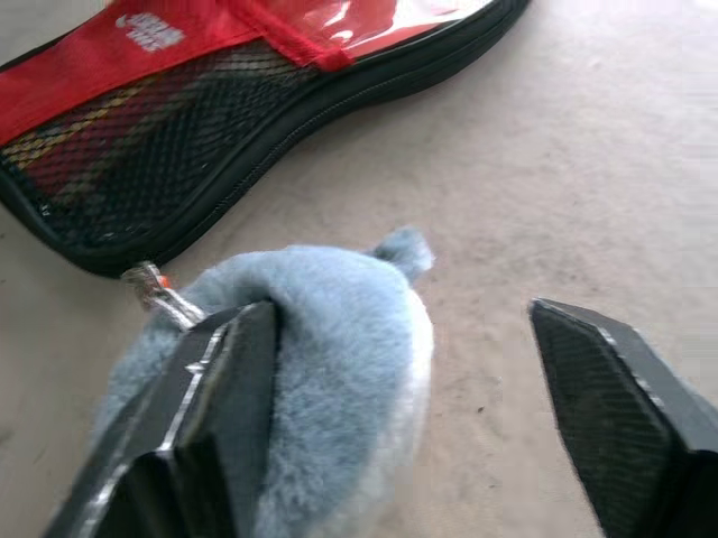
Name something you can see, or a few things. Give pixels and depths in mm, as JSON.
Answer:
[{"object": "ball charm", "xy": [324, 348], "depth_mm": 92}]

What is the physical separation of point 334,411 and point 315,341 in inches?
0.64

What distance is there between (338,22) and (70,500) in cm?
17.4

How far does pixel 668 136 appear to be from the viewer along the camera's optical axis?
0.493ft

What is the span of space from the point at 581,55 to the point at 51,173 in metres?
0.201

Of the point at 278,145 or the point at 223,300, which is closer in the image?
the point at 223,300

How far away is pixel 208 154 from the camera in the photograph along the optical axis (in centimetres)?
15.4

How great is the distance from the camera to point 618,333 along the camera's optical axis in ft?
0.247

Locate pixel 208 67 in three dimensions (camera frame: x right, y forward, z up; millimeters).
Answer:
(-56, 169, 78)

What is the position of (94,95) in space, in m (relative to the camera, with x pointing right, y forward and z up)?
(-0.098, 0.165, 0.066)

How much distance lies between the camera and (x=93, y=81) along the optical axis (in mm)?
168

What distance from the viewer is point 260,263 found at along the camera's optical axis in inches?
4.11

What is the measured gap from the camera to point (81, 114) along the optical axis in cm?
16.4

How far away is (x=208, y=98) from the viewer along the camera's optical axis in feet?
0.541

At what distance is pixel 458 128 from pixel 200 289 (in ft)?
0.356

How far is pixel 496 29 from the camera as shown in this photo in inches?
7.07

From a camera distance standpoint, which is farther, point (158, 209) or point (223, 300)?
point (158, 209)

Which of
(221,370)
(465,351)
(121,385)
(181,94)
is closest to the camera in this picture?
(221,370)
